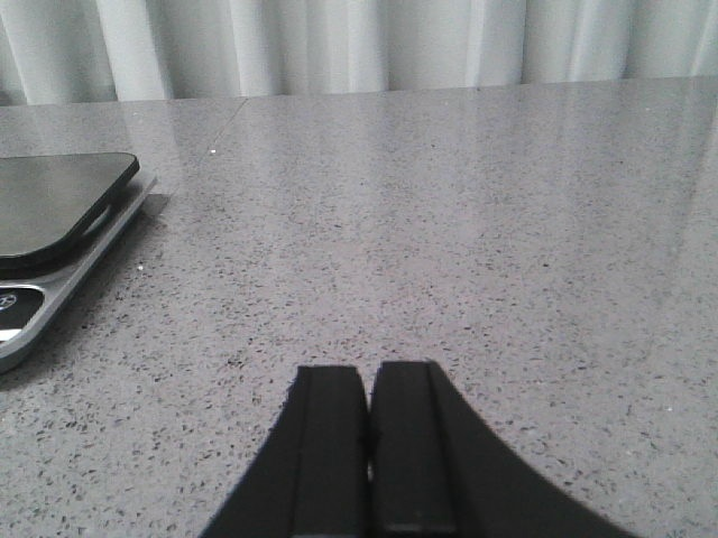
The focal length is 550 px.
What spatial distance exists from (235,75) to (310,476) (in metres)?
0.684

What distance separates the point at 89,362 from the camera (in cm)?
24.8

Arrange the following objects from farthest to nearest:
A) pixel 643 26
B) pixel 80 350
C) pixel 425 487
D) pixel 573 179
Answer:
pixel 643 26
pixel 573 179
pixel 80 350
pixel 425 487

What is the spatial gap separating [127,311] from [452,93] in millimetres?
474

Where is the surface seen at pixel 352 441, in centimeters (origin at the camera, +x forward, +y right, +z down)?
(8.3, 0.0, 2.8)

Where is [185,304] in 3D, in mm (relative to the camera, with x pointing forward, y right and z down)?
(285, -87, 25)

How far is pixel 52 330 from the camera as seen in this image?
0.269m

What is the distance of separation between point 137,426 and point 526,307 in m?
0.181

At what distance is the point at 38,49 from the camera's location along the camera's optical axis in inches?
26.26

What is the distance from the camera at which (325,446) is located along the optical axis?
0.082 metres

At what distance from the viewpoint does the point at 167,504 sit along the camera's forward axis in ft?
0.603

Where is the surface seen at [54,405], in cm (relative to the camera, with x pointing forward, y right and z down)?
(22.6, -12.2, 6.0)

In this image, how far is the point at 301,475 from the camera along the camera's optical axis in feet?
0.250

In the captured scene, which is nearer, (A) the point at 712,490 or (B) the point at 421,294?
(A) the point at 712,490

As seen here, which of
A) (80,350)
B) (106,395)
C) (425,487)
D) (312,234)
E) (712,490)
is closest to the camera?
(425,487)

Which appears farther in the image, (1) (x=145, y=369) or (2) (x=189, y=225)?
(2) (x=189, y=225)

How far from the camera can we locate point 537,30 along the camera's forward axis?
655mm

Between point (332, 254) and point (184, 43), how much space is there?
479 mm

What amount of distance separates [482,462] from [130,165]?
337mm

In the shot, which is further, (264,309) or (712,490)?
(264,309)

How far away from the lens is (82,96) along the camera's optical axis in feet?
2.250

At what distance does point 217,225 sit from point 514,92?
41.5cm

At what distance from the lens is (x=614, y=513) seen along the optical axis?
174mm
